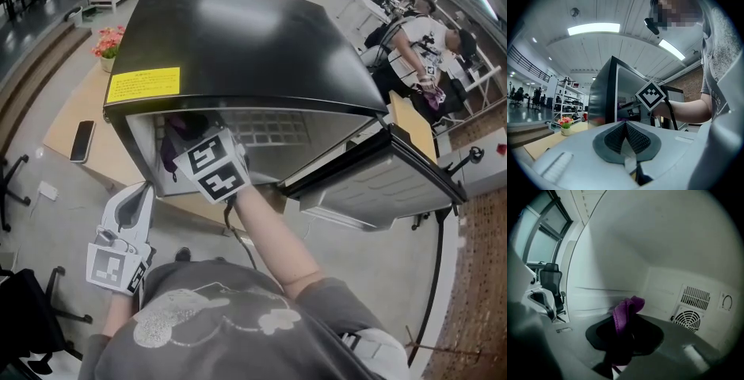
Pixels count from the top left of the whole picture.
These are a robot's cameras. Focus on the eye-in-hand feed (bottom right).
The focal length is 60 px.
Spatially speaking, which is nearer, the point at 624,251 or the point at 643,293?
the point at 624,251

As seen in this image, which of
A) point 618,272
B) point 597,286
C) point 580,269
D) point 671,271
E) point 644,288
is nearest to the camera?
point 580,269

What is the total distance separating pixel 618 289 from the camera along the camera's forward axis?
12.5cm

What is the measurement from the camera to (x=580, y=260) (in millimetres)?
63

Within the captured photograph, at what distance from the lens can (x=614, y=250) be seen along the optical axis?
0.300 ft

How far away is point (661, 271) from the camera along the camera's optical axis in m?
0.154

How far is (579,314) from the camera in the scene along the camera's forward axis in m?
0.078

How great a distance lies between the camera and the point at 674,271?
128 millimetres

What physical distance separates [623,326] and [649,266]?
0.181 metres

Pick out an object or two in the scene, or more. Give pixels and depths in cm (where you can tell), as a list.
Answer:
- round white fan grille [685, 318]
- purple fleecy cloth [627, 306]: 8.3 cm

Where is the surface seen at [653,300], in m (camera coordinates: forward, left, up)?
(0.170, -0.088, -0.046)

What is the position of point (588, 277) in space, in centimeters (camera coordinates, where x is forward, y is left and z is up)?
(7.8, 5.9, 1.4)

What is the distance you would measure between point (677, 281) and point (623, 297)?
157 mm

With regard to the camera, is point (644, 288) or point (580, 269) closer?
point (580, 269)

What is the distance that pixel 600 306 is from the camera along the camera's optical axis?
0.105 meters

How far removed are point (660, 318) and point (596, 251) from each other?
23.1 centimetres

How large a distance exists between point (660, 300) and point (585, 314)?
196 millimetres

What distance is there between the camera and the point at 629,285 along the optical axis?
0.481 feet
